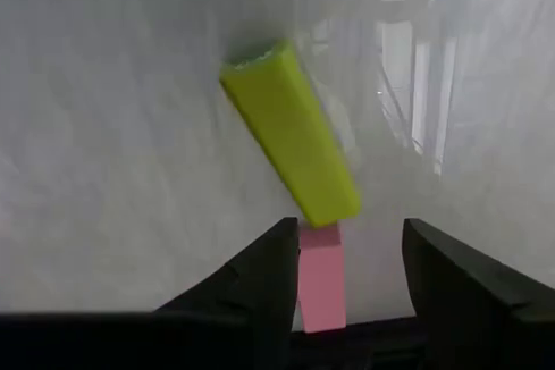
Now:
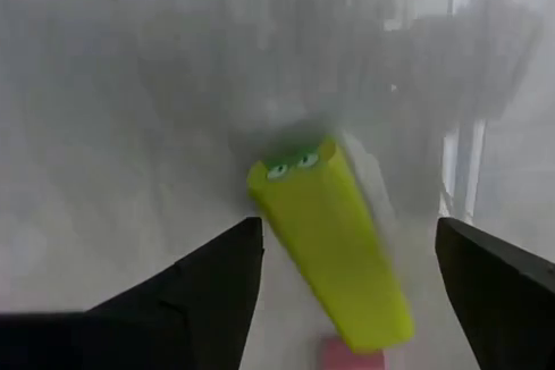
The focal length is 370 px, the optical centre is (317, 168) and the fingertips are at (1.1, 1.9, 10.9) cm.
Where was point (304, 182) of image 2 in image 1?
[260, 74]
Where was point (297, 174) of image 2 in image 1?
[255, 66]
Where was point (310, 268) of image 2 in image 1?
[271, 146]
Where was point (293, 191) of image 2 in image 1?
[253, 82]
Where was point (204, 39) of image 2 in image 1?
out of view
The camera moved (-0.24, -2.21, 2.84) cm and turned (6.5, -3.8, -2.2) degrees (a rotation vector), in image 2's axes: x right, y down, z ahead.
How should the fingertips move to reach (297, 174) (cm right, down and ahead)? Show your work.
In image 1: (255, 66)
Lens distortion: small
With the camera's turn undone = (255, 66) rotated by (-6.5, 3.8, 2.2) degrees = (284, 109)
Shift in y = 109 - 174 = -65 px
Pixels from centre = 109 - 168 = -59 px
Depth = (focal length * move down - pixels from centre * move ahead) / shift = (370 * (-2.21) - (-59) * 2.84) / (-65) = (-817.7 - (-167.56)) / (-65) = -650.14 / (-65) = 10.0 cm
Right of the camera = (x - centre x) * depth / focal length = (297 - 317) * 10.0 / 370 = -0.5 cm
Down from the camera = (y - centre y) * depth / focal length = (174 - 168) * 10.0 / 370 = 0.2 cm
From the fingertips = (right, down, depth) - fingertips = (-0.5, 0.2, 10.0) - (1.1, 1.9, 10.9) = (-1.6, -1.7, -0.9) cm
Between the fingers? no
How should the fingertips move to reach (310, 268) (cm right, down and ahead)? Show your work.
In image 1: (271, 146)
Lens distortion: small
With the camera's turn undone = (271, 146) rotated by (-6.5, 3.8, 2.2) degrees = (296, 187)
Shift in y = 187 - 268 = -81 px
Pixels from centre = 187 - 168 = 19 px
Depth = (focal length * move down - pixels from centre * move ahead) / shift = (370 * (-2.21) - 19 * 2.84) / (-81) = (-817.7 - 53.96) / (-81) = -871.66 / (-81) = 10.8 cm
Right of the camera = (x - centre x) * depth / focal length = (310 - 317) * 10.8 / 370 = -0.2 cm
Down from the camera = (y - centre y) * depth / focal length = (268 - 168) * 10.8 / 370 = 2.9 cm
From the fingertips = (right, down, depth) - fingertips = (-0.2, 2.9, 10.8) - (1.1, 1.9, 10.9) = (-1.3, 1.0, -0.1) cm
Between the fingers? yes
